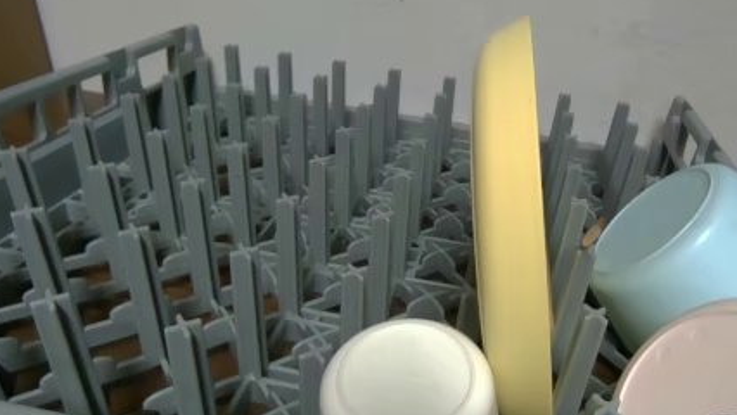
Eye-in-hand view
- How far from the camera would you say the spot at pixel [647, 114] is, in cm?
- It's 54.2 cm away.
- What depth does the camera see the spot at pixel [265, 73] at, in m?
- Somewhere near 0.580 m.
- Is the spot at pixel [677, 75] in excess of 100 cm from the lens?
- nope
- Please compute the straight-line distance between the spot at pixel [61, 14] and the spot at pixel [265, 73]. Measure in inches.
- Estimated: 10.4 in.
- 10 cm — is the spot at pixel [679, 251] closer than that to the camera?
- nope
